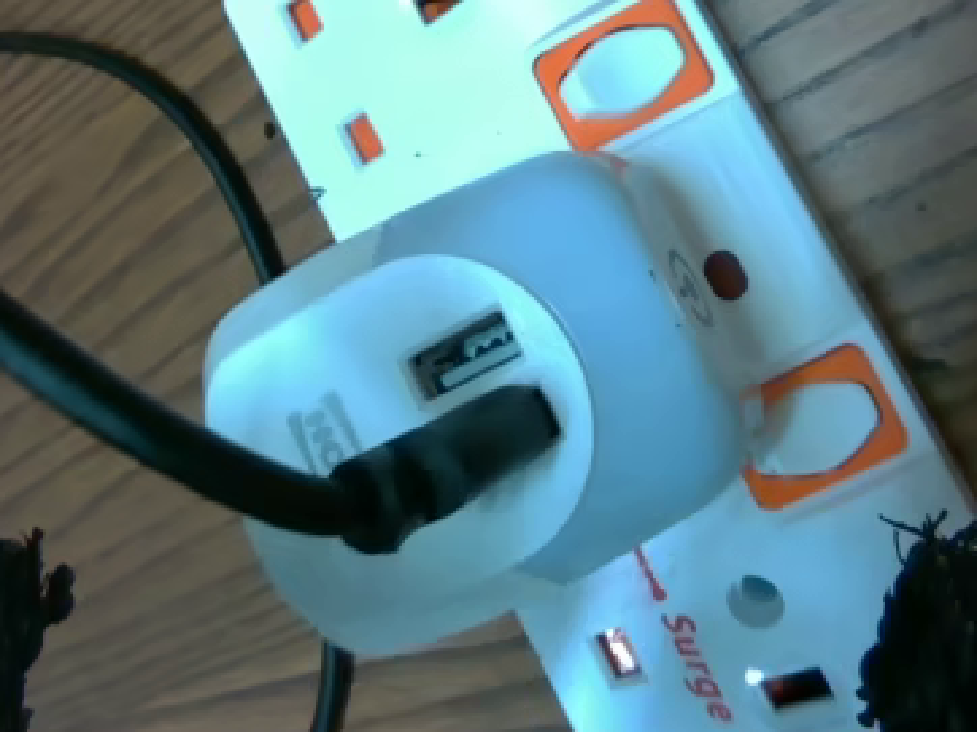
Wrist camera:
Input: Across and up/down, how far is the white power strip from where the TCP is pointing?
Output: Roughly 0.0cm right and 4.9cm up.
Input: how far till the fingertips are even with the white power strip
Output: The white power strip: 5.7cm.
